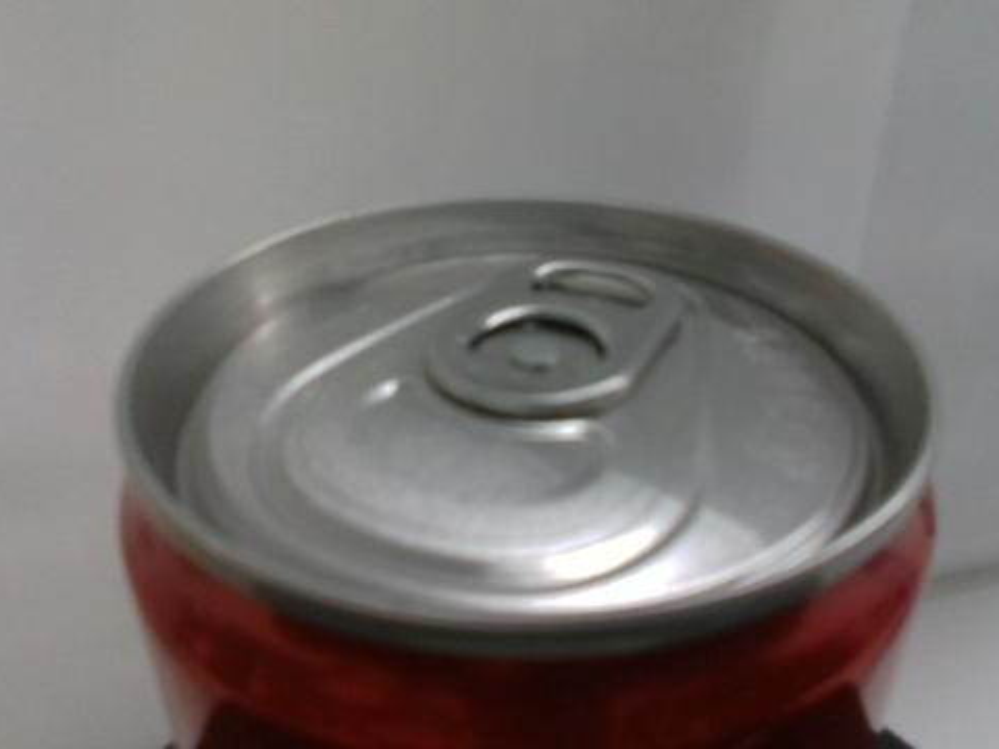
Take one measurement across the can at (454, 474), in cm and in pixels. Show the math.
Real size ≈ 16.1 cm
Edge pixels: (127, 474), (927, 474)
Apparent size = 927 - 127 = 800 px
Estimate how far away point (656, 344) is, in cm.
18.4
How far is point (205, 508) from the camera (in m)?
0.15
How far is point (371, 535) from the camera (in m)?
0.15
